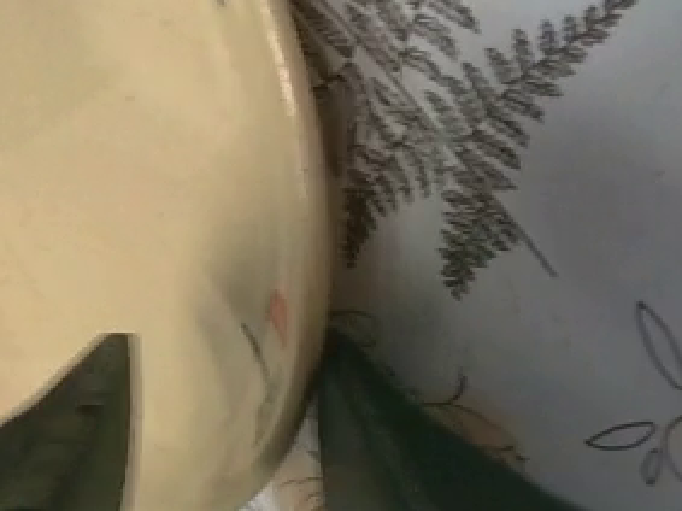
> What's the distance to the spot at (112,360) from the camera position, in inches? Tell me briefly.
Depth: 5.0 inches.
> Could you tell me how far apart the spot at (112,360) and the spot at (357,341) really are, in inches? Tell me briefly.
1.6 inches or so.
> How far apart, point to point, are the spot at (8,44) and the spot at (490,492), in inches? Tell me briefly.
About 5.6 inches.
